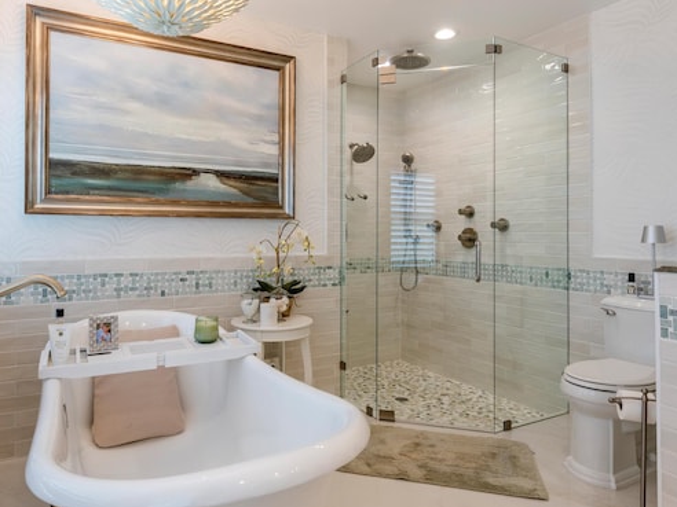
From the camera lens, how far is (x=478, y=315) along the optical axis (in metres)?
3.38

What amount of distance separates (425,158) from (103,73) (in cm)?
233

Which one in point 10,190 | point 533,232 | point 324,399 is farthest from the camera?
point 533,232

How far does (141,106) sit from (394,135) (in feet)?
5.98

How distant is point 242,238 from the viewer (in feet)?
9.32

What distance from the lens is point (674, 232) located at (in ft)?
8.54

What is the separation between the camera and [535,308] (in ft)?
10.4

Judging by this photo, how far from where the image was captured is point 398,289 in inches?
140

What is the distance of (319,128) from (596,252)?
6.51 feet

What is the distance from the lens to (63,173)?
7.45ft

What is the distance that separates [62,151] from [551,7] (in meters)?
3.03

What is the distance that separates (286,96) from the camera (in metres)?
2.94

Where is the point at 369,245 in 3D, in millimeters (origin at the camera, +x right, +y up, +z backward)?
(224, 62, -3346)

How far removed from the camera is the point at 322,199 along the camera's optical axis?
3133 millimetres

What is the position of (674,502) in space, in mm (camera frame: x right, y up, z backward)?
(1201, -894, -1693)

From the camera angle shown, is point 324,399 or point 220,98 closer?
point 324,399

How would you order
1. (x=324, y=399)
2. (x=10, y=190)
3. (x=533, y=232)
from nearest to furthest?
(x=324, y=399) < (x=10, y=190) < (x=533, y=232)

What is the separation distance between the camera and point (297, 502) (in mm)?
1100

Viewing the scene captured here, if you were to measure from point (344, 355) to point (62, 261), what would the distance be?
1.91 m

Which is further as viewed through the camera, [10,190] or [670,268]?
[10,190]

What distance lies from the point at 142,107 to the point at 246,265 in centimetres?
112

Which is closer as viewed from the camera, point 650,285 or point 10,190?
point 10,190

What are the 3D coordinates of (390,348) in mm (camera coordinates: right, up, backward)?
(395, -742, -3520)
